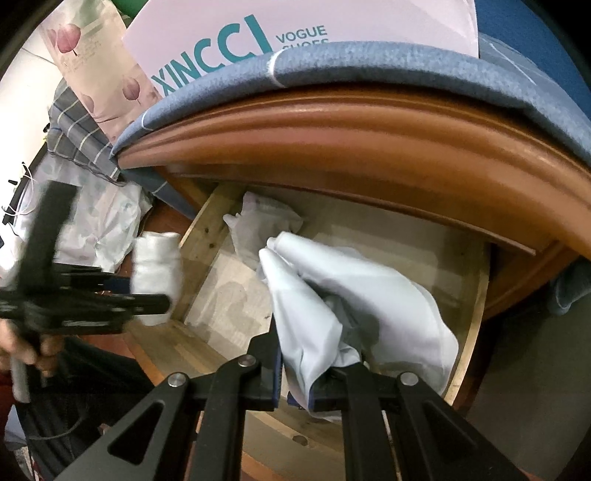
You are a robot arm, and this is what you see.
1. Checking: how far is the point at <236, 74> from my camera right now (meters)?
0.074
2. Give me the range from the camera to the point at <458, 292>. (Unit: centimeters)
21.0
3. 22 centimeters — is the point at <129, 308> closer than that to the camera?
Yep
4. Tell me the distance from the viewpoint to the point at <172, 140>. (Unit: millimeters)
127
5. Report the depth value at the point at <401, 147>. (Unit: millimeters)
61
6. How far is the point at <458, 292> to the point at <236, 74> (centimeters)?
28.6
